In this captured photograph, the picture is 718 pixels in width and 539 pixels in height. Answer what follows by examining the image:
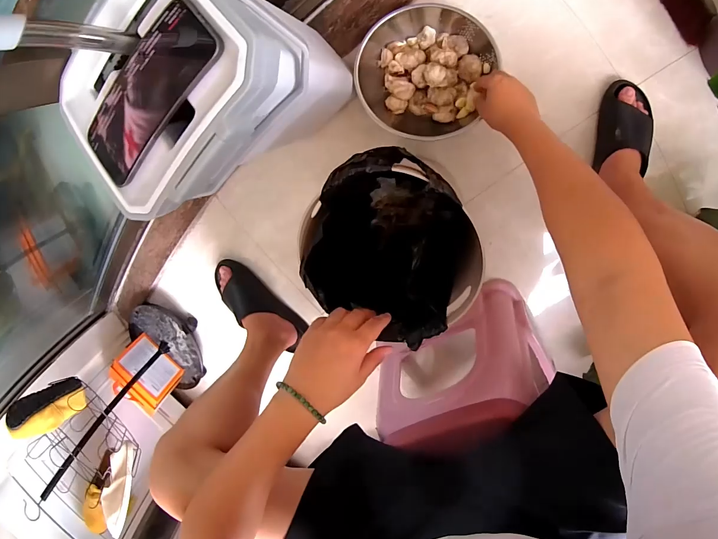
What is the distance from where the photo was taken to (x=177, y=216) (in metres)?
0.796

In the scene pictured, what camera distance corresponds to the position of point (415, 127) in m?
0.628

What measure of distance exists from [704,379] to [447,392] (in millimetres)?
436

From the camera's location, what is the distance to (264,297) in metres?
0.831

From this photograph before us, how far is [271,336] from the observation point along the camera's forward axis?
0.733 meters

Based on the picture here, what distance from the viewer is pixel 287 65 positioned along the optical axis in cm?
30.3

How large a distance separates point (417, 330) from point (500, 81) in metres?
0.354

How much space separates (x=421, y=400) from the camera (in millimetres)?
575

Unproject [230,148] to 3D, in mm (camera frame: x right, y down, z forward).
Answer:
(-106, -95, 269)

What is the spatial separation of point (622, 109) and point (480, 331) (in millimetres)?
482

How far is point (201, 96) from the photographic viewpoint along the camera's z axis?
0.806 ft

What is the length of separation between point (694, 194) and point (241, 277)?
103.0 cm

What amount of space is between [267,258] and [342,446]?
44.2cm

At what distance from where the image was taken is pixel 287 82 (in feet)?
1.031

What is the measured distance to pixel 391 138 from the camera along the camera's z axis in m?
0.687

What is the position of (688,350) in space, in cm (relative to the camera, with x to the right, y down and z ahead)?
(20.3, 5.0, 15.4)

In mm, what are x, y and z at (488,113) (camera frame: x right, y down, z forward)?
(167, -214, 439)
